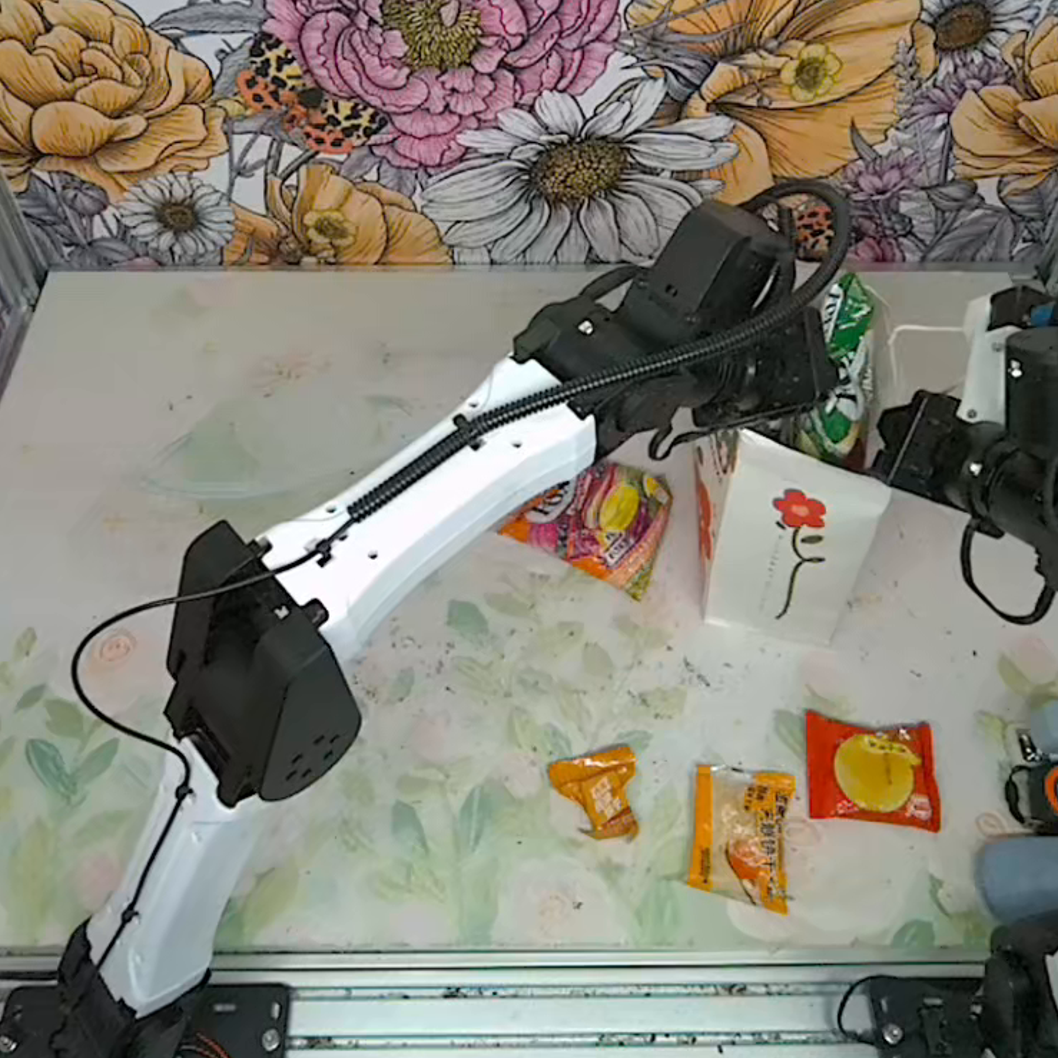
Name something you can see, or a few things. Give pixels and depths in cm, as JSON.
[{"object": "white floral paper bag", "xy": [783, 530], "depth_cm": 82.0}, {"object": "orange yellow snack packet", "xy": [739, 821], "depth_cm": 83.6}, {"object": "small orange candy packet", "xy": [597, 780], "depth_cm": 85.5}, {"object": "red yellow snack packet", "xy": [886, 775], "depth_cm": 86.3}]
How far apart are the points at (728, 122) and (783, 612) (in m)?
0.504
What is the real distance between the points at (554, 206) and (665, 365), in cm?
66.8
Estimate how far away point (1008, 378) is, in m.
0.606
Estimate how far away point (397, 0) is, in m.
1.011
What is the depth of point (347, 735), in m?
0.559
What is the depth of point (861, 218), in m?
1.232
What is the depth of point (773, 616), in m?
0.924
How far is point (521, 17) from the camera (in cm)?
102.7
